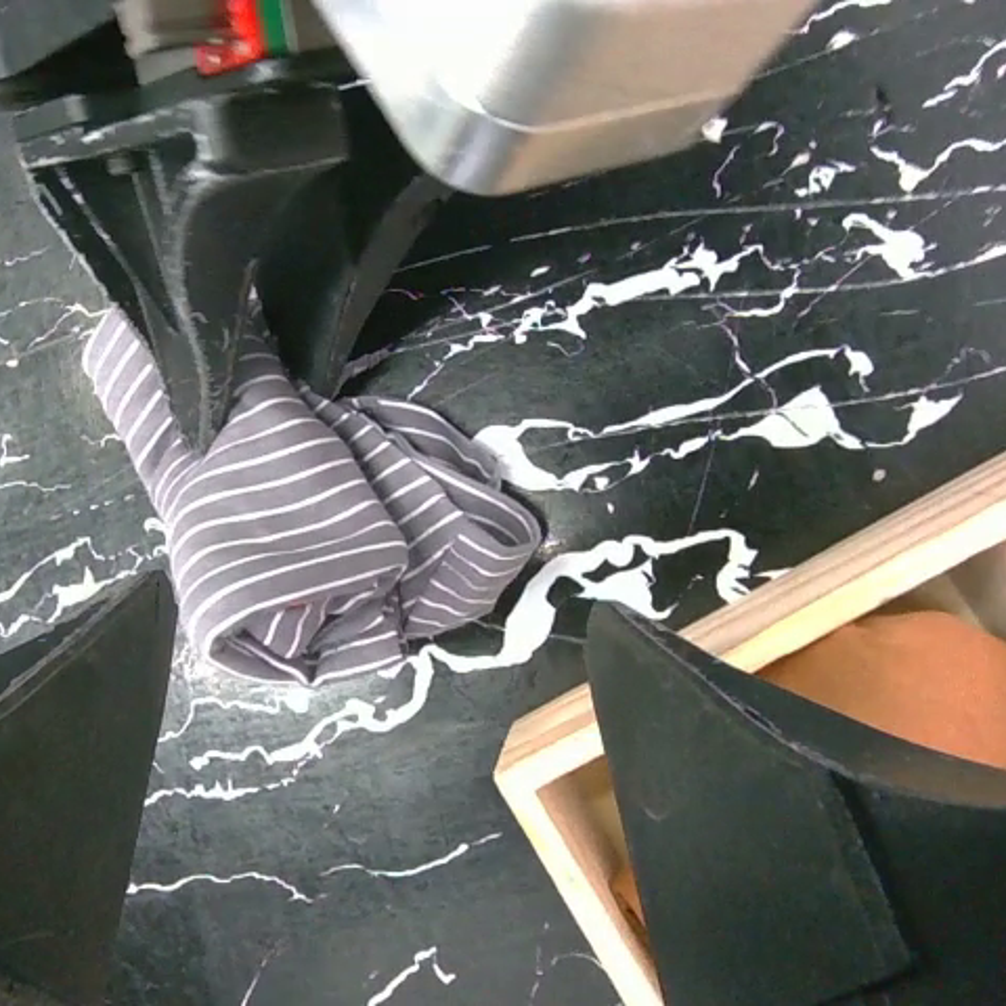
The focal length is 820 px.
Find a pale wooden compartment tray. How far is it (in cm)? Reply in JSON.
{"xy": [963, 550], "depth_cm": 15.6}
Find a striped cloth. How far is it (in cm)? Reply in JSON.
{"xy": [342, 529], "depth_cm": 19.9}
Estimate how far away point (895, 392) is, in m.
0.203
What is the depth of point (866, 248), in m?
0.205
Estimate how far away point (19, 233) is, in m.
0.264
